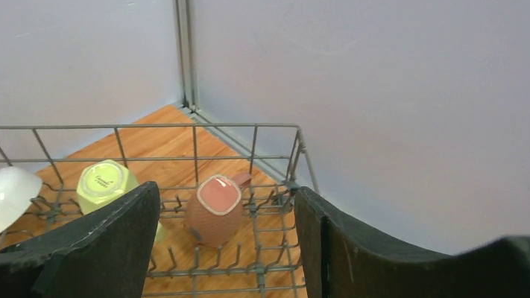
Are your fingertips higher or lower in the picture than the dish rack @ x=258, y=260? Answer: higher
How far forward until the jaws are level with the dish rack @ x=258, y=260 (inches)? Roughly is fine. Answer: 4 in
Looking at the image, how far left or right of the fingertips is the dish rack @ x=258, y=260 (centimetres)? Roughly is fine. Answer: 3 cm to the right
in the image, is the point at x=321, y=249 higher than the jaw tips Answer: no
